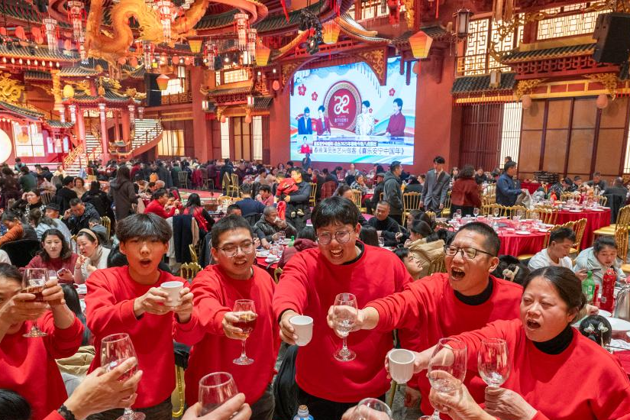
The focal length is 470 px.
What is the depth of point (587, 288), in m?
3.51
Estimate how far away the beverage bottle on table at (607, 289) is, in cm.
352.5
